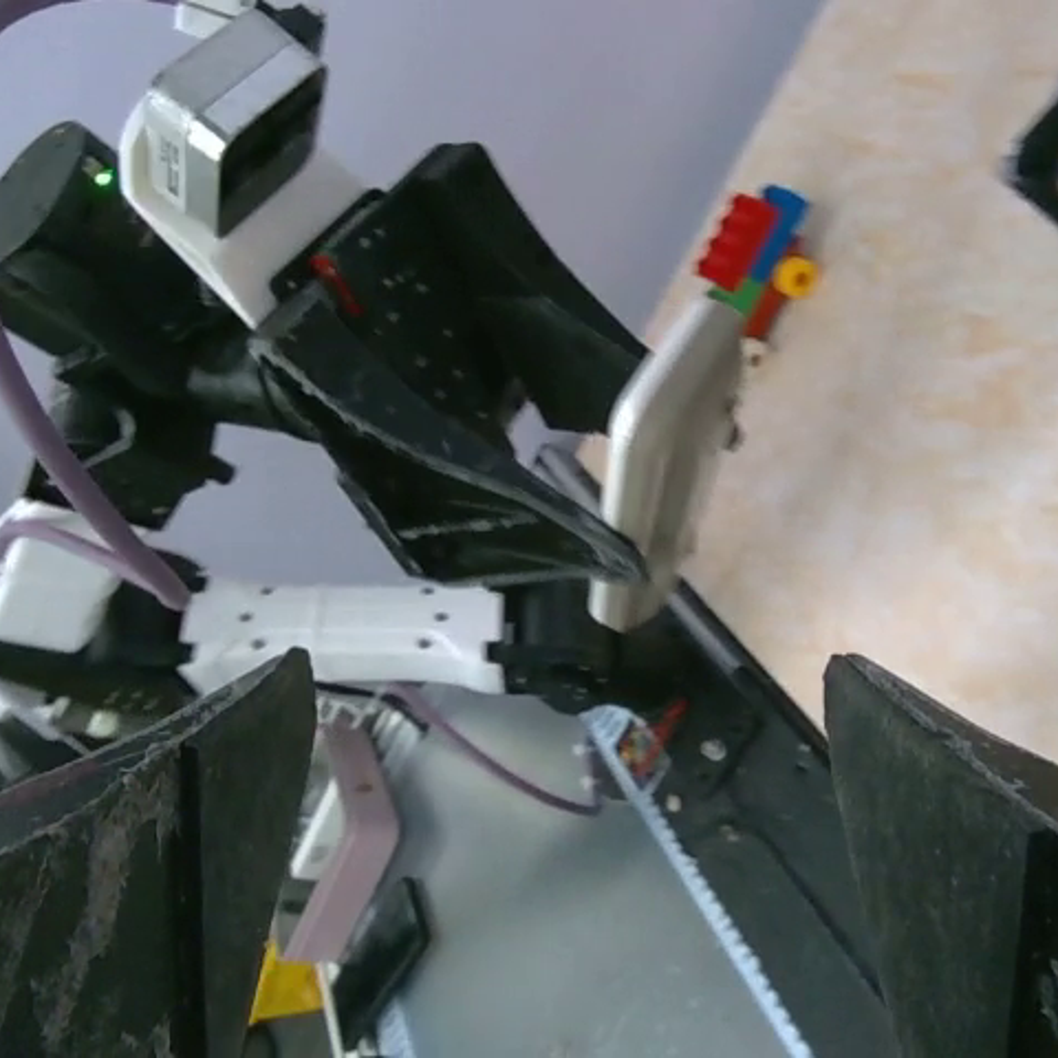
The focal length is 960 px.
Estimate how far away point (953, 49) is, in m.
0.63
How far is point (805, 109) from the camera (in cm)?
73.3
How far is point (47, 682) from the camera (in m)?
0.53
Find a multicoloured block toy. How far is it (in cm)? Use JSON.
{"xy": [759, 265], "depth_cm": 66.4}
